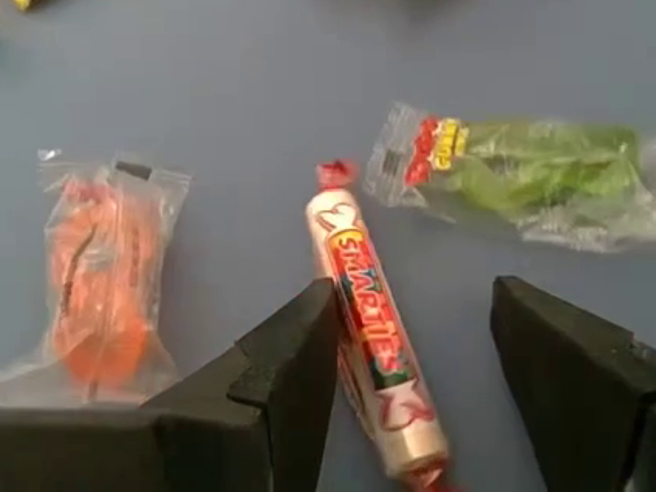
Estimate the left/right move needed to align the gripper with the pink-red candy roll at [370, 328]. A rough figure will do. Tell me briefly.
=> Estimate: 1 centimetre to the left.
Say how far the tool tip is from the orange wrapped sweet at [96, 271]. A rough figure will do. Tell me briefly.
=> My estimate: 7 centimetres.
